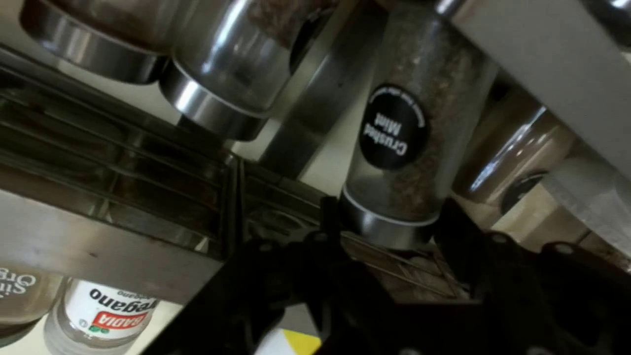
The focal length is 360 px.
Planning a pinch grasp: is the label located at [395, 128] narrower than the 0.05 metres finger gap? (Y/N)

Y

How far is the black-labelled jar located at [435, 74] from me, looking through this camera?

0.116 metres, roughly.

